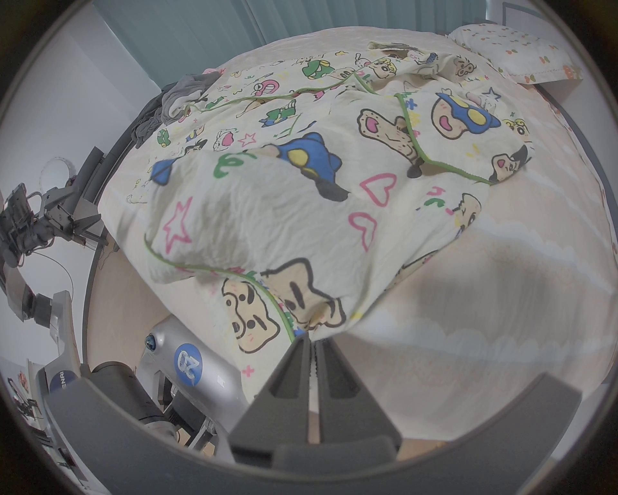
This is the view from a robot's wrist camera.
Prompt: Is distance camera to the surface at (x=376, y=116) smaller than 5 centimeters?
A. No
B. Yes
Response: A

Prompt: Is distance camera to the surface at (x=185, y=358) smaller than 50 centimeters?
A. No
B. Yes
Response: B

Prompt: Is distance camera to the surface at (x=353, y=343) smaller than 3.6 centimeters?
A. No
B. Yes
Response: A

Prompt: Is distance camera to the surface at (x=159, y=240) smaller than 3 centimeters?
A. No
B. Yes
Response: A

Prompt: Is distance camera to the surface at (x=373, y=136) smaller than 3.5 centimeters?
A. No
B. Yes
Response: A

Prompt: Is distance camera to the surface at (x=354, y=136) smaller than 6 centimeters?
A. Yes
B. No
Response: B

